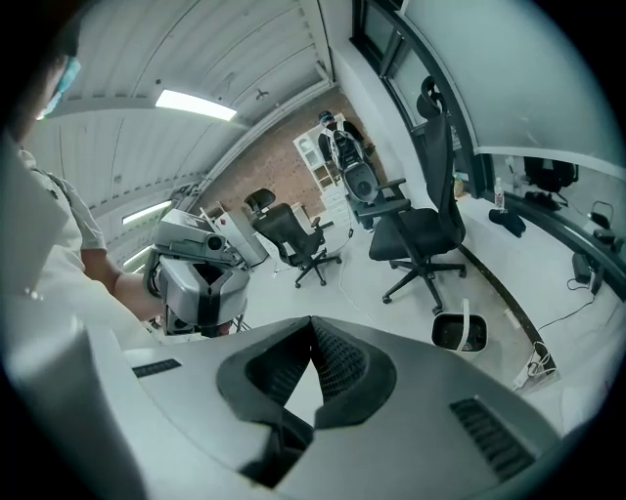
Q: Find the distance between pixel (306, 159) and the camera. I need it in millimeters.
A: Somewhere near 2554 millimeters.
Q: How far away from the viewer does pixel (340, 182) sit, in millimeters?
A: Looks like 2708 millimeters.
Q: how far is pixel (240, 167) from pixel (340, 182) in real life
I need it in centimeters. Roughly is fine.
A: About 241 centimeters.
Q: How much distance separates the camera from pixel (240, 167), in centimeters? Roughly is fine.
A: I'd estimate 306 centimeters.
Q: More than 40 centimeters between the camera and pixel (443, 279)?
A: yes
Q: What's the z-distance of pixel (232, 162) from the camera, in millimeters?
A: Close to 3020 millimeters.
